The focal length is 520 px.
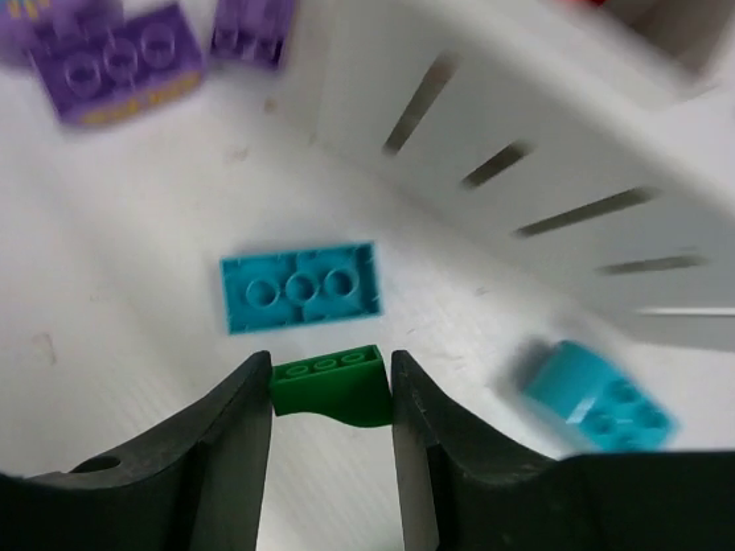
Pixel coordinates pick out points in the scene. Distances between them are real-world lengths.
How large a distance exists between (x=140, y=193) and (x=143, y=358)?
73 millimetres

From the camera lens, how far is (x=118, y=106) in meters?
0.21

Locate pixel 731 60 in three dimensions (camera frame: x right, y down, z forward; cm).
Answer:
(8.5, -5.1, 12.6)

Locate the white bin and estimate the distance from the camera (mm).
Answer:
(561, 134), 135 mm

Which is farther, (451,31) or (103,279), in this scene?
(103,279)

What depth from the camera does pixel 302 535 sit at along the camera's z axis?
0.23 metres

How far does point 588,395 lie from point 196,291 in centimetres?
17.2

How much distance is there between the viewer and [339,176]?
242 millimetres

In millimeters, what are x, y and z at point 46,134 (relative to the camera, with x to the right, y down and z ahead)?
(-140, -62, 223)

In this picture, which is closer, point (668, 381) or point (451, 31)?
point (451, 31)

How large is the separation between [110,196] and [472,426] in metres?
0.20

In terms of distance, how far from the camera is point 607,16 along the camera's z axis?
0.687ft

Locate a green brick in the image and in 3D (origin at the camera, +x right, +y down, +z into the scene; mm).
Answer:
(329, 391), at (-10, 30, 133)

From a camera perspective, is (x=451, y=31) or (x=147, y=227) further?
(x=147, y=227)

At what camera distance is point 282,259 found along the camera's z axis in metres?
0.21

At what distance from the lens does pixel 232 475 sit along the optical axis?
0.09 m

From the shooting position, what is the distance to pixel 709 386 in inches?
10.39

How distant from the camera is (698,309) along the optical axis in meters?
0.19

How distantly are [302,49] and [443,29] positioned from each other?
0.14 metres
